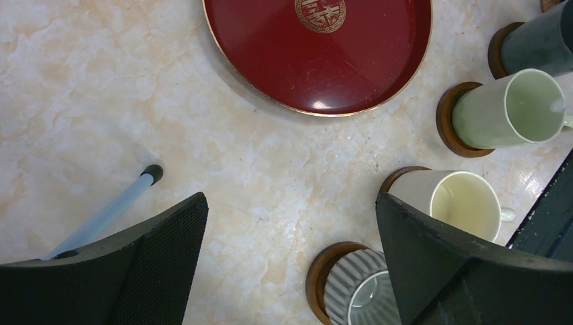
Give the 3D distance separating the point at (172, 154) and the point at (145, 168). Use cm. 3.3 cm.
In this picture, how far from the camera is the point at (145, 168) (cm)? 33.5 cm.
I want to know how far the point at (327, 238) is from the camera. Use cm. 37.4 cm.
distance from camera to the point at (300, 282) (cm)? 36.4 cm.
What distance separates the point at (134, 259) from the camera (cm)? 7.8 cm.
